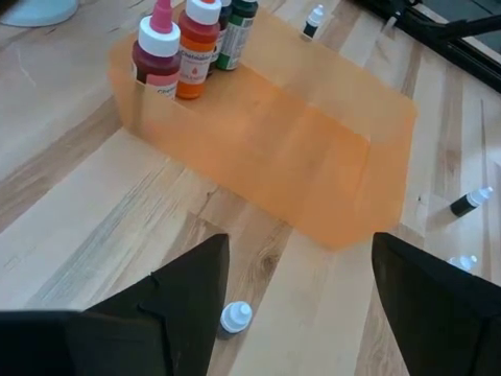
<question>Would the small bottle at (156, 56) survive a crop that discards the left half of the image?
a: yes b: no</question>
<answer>b</answer>
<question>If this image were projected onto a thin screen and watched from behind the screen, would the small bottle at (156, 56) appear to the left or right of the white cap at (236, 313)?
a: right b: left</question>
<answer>a</answer>
